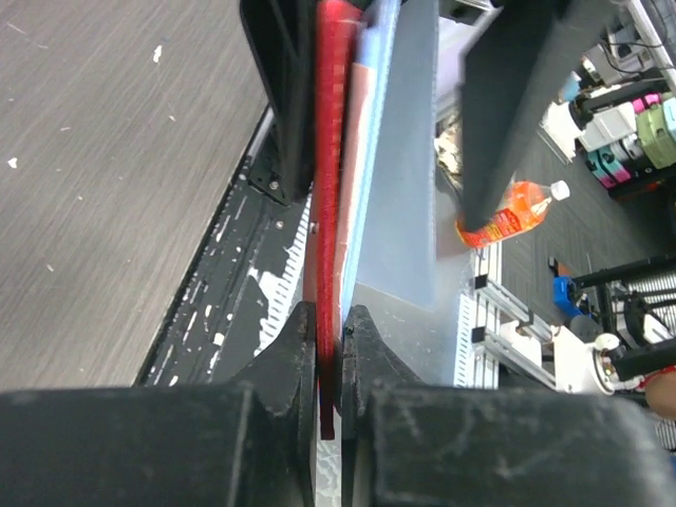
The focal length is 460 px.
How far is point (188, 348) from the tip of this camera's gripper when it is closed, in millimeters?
373

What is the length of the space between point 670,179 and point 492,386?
15.177 feet

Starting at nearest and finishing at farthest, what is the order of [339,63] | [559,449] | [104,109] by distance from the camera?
1. [559,449]
2. [339,63]
3. [104,109]

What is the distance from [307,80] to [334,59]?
0.020 meters

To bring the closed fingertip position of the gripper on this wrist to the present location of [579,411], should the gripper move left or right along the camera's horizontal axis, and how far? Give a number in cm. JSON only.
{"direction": "right", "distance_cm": 2.1}

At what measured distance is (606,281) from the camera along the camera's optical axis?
135.00 inches

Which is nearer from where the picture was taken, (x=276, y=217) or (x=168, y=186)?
(x=168, y=186)

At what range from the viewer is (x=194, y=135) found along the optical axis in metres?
0.569

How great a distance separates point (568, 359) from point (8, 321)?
964 mm

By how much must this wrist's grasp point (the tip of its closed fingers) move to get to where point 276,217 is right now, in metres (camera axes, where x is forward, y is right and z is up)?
(0.463, -0.079, 0.068)

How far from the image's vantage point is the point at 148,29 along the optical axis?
572 mm

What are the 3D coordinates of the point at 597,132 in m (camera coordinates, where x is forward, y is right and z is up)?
(4.380, 2.492, 1.163)

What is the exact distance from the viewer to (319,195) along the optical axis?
0.116m

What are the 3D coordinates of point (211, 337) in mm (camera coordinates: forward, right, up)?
(500, -139, -92)

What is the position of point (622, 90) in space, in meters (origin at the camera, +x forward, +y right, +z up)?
(1.229, 0.769, 0.441)

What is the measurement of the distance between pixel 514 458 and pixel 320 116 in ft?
0.315

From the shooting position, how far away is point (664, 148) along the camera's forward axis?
4145 mm

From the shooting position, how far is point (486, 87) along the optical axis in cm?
15.1

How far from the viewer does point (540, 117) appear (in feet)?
0.446

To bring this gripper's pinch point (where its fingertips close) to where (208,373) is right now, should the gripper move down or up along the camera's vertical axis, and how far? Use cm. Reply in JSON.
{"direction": "down", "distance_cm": 10.9}

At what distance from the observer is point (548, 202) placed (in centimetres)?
80.7

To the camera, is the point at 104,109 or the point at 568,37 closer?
the point at 568,37

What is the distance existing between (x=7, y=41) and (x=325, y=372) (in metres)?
0.540

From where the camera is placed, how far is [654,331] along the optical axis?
11.450 feet

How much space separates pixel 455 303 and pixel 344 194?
75.3 centimetres

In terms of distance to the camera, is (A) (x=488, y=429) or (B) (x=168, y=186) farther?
(B) (x=168, y=186)

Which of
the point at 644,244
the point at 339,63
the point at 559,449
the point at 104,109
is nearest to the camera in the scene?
the point at 559,449
